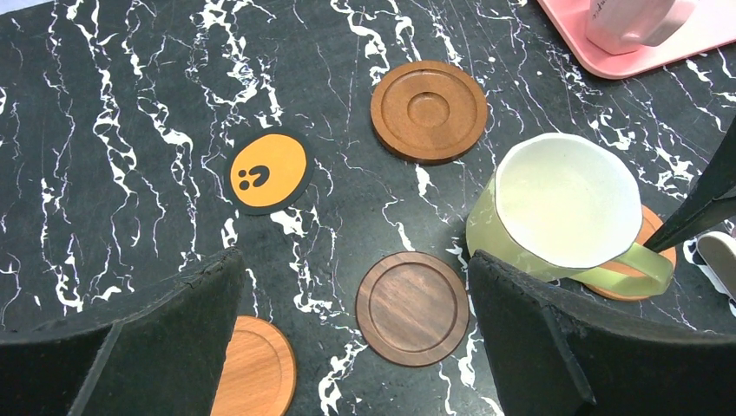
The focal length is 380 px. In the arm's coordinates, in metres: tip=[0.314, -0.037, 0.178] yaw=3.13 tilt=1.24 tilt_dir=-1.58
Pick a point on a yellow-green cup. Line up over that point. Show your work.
Yellow-green cup: at (560, 215)
Spot straight below the gripper: (361, 304)
Gap right in the picture ≈ 0.113 m
Gap up in the picture ≈ 0.034 m
Picture right, in the arm's axes = (cos(yaw), sin(yaw)) = (cos(3.13), sin(3.13)) = (-1.000, 0.012)
Picture up, in the arm's axes = (-sin(yaw), cos(yaw)) = (-0.012, -1.000)
Move = gap right × picture right + gap up × picture up = 0.113 × (-1.000, 0.012) + 0.034 × (-0.012, -1.000) = (-0.113, -0.033) m
Goal = tip + move = (0.314, -0.037) + (-0.113, -0.033) = (0.201, -0.070) m
Length of the move = √((-0.113)² + (-0.033)²) = 0.118 m
Lined up already (within 0.02 m)? 0.118 ≥ 0.02, so no
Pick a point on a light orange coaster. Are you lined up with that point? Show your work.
Light orange coaster: at (256, 368)
Spot straight below the gripper: (361, 304)
Gap right in the picture ≈ -0.080 m
Gap up in the picture ≈ -0.048 m
Picture right, in the arm's axes = (cos(yaw), sin(yaw)) = (cos(3.13), sin(3.13)) = (-1.000, 0.012)
Picture up, in the arm's axes = (-sin(yaw), cos(yaw)) = (-0.012, -1.000)
Move = gap right × picture right + gap up × picture up = -0.080 × (-1.000, 0.012) + (-0.048) × (-0.012, -1.000) = (0.081, 0.047) m
Goal = tip + move = (0.314, -0.037) + (0.081, 0.047) = (0.395, 0.010) m
Length of the move = √(0.081² + 0.047²) = 0.094 m
Lined up (within 0.02 m)? 0.094 ≥ 0.02, so no
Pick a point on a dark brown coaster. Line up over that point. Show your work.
Dark brown coaster: at (412, 308)
Spot straight below the gripper: (361, 304)
Gap right in the picture ≈ 0.040 m
Gap up in the picture ≈ -0.004 m
Picture right, in the arm's axes = (cos(yaw), sin(yaw)) = (cos(3.13), sin(3.13)) = (-1.000, 0.012)
Picture up, in the arm's axes = (-sin(yaw), cos(yaw)) = (-0.012, -1.000)
Move = gap right × picture right + gap up × picture up = 0.040 × (-1.000, 0.012) + (-0.004) × (-0.012, -1.000) = (-0.040, 0.004) m
Goal = tip + move = (0.314, -0.037) + (-0.040, 0.004) = (0.274, -0.033) m
Length of the move = √((-0.040)² + 0.004²) = 0.040 m
Lined up already (within 0.02 m)? 0.040 ≥ 0.02, so no
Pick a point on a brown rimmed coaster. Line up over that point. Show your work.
Brown rimmed coaster: at (429, 110)
Spot straight below the gripper: (361, 304)
Gap right in the picture ≈ 0.065 m
Gap up in the picture ≈ 0.180 m
Picture right, in the arm's axes = (cos(yaw), sin(yaw)) = (cos(3.13), sin(3.13)) = (-1.000, 0.012)
Picture up, in the arm's axes = (-sin(yaw), cos(yaw)) = (-0.012, -1.000)
Move = gap right × picture right + gap up × picture up = 0.065 × (-1.000, 0.012) + 0.180 × (-0.012, -1.000) = (-0.067, -0.179) m
Goal = tip + move = (0.314, -0.037) + (-0.067, -0.179) = (0.247, -0.216) m
Length of the move = √((-0.067)² + (-0.179)²) = 0.191 m
Lined up already (within 0.02 m)? 0.191 ≥ 0.02, so no
